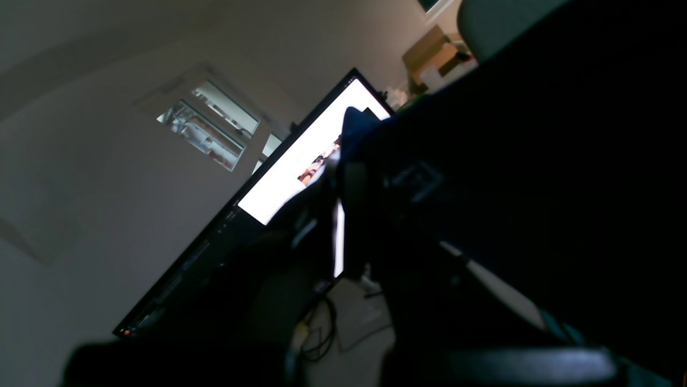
Not the pixel distance, the real one: how far is the spot at pixel (319, 112) from the lit monitor at (300, 171)?
a) 33.8 cm b) 21.7 cm c) 14.0 cm
Answer: c
What's the z-distance of the lit monitor at (300, 171) from the camera?
a) 40.1 cm b) 66.9 cm
Answer: b
what's the real distance the spot at pixel (277, 158) to the spot at pixel (313, 138)
a) 6.3 cm b) 9.3 cm c) 2.8 cm d) 4.2 cm
Answer: b
Is the spot at pixel (233, 234) nearer than 30 cm to the camera or not?
a) No b) Yes
Answer: a
Tell me the distance from the viewpoint to the spot at pixel (313, 138).
a) 39.2 cm b) 64.1 cm
Answer: b
Distance of the spot at pixel (216, 247) from the lens?
a) 67.9 cm b) 31.8 cm
Answer: a
